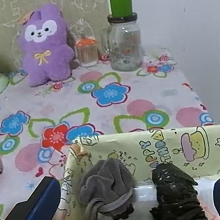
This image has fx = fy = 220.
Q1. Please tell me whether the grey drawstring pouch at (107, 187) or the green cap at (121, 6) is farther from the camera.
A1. the green cap

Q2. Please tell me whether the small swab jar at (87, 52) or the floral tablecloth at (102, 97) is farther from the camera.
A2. the small swab jar

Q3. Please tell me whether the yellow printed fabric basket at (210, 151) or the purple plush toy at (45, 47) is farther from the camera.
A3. the purple plush toy

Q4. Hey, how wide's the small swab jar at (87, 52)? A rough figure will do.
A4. 6 centimeters

